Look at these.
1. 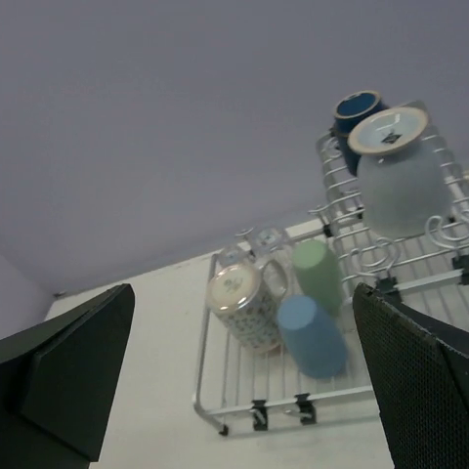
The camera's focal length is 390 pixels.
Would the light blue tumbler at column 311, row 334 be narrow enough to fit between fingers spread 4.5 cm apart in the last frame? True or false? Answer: false
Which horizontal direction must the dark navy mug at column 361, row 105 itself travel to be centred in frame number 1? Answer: left
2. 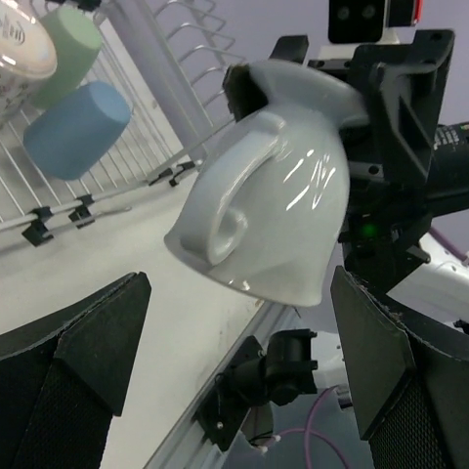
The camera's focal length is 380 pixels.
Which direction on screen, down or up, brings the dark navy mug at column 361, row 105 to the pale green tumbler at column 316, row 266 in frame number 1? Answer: down
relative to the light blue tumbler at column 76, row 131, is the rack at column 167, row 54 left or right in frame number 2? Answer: right
